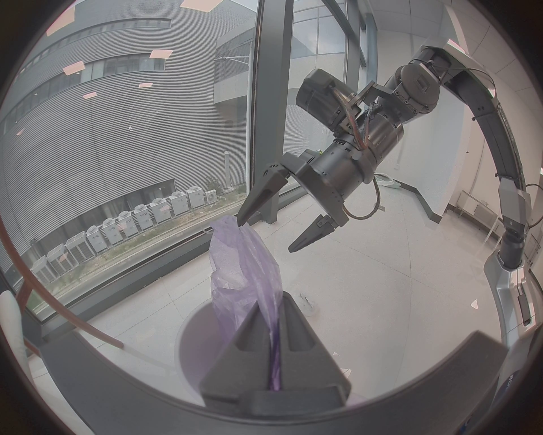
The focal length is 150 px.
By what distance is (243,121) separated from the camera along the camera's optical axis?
0.643 m

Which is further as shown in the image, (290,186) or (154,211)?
(290,186)

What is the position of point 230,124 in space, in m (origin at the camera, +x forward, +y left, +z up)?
(0.602, 0.192, 0.437)

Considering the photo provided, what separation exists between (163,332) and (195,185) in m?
0.591

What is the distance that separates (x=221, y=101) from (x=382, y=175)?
2676 millimetres

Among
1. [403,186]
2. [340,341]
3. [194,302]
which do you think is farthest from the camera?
[403,186]

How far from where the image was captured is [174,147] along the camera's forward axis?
0.472 metres

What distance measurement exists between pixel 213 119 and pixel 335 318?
920 mm

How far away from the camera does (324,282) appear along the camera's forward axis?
22.21 inches

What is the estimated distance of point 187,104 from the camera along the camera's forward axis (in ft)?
1.395

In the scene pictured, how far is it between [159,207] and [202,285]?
1.182 feet

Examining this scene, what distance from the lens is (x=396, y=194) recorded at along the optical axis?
1.665 meters

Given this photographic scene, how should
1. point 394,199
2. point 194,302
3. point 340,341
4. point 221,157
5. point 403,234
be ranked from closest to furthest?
point 340,341 < point 194,302 < point 221,157 < point 403,234 < point 394,199

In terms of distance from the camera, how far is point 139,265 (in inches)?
18.83

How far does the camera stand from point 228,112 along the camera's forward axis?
56.9 cm

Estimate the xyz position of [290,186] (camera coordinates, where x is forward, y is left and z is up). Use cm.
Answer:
(126.7, -17.0, 27.7)

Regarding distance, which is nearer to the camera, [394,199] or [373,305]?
[373,305]

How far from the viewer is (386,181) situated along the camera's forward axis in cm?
187.4

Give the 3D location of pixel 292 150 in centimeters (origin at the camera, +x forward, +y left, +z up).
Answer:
(105.2, -16.5, 50.8)

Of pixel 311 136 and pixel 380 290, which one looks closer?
pixel 380 290

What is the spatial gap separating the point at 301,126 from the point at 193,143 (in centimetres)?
84.0

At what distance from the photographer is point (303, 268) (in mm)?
628

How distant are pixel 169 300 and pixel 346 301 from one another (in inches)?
26.73
